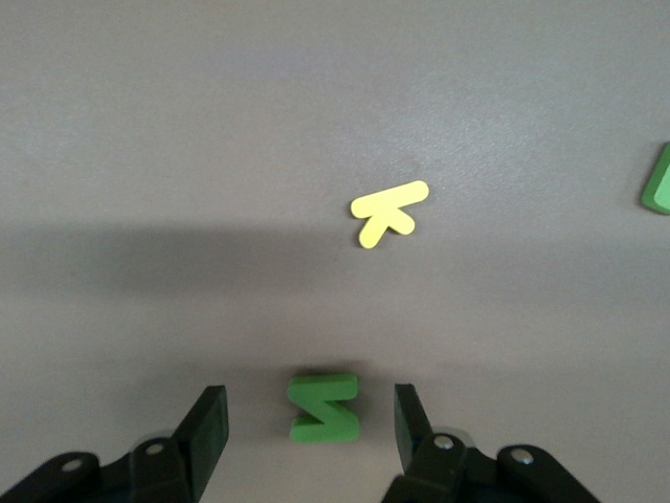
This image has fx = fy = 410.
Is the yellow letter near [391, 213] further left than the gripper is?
No

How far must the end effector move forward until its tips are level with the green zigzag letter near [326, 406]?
About 1.7 cm

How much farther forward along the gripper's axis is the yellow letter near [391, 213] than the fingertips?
About 1.7 cm

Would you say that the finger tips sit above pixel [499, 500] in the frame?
Yes

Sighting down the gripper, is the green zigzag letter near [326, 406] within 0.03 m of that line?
Yes

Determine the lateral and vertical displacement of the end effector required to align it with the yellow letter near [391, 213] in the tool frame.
3.4 cm to the right and 7.5 cm up

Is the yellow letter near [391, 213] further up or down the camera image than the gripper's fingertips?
Up

